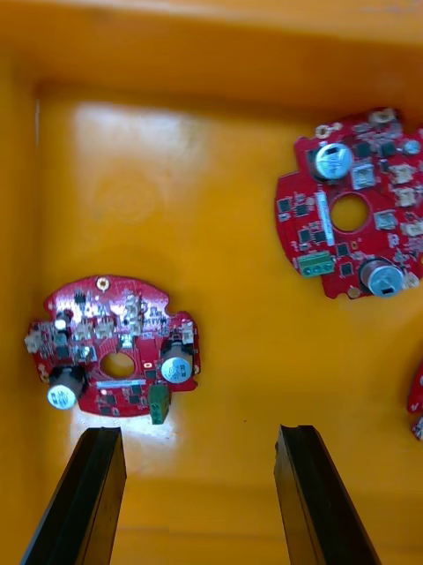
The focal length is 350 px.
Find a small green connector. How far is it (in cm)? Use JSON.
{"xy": [158, 397], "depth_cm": 19.0}
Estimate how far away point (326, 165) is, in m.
0.156
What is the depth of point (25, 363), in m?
0.188
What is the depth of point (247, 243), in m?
0.186
